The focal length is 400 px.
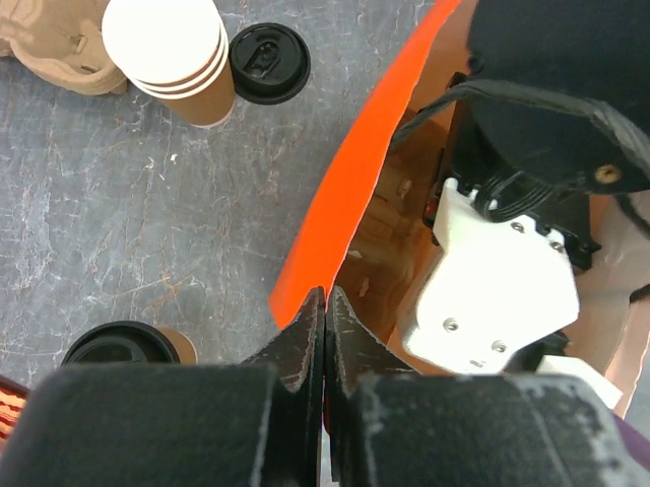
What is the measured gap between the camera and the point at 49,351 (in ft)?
1.249

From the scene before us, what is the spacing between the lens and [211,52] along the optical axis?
0.301 meters

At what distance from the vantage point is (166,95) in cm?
31.8

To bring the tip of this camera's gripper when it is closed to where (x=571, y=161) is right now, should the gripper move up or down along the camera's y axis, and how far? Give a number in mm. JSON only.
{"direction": "up", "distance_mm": 37}

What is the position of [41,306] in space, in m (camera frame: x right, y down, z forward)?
(-0.284, 0.061, 0.386)

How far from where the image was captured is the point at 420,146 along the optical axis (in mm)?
342

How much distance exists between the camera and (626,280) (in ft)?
0.536

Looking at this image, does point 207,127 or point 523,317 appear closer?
point 523,317

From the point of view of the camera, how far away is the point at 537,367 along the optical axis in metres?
0.144

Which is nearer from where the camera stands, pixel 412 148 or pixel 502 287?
pixel 502 287

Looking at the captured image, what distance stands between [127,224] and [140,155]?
7.2 centimetres

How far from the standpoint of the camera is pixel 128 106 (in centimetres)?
41.2

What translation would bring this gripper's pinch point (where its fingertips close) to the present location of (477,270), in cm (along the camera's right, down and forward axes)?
(5.2, -1.0, -1.2)

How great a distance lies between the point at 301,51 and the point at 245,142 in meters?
0.110

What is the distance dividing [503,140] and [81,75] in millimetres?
390

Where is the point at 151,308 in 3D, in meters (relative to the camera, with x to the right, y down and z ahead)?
(-0.175, 0.063, 0.388)

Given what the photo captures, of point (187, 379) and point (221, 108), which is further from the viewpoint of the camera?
point (221, 108)

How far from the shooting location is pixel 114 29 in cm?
29.7

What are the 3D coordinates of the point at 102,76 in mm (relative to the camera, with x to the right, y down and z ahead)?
(-206, -152, 354)

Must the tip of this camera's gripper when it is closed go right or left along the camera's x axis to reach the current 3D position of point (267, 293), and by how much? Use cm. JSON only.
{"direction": "left", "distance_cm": 6.0}

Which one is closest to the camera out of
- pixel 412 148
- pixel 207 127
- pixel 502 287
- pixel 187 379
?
pixel 187 379

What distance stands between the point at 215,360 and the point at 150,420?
0.378 m

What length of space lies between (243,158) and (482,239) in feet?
1.018

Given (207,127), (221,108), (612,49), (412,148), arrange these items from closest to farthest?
1. (612,49)
2. (412,148)
3. (221,108)
4. (207,127)

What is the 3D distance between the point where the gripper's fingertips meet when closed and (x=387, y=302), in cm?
21.2

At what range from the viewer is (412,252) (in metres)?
0.345

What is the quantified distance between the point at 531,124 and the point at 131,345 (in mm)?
286
